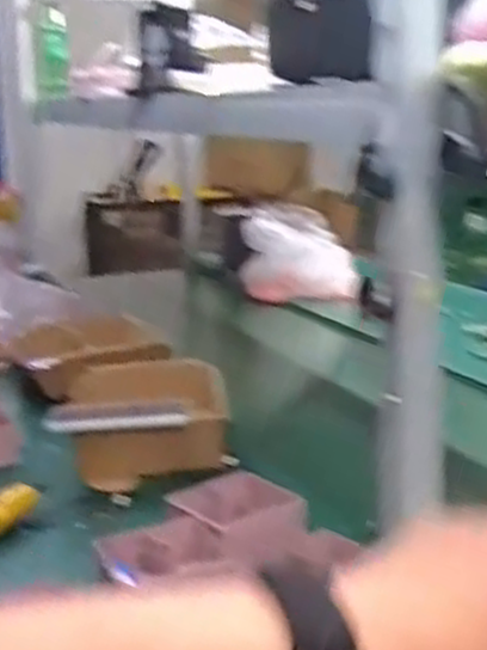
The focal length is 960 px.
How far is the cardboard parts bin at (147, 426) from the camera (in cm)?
122.7
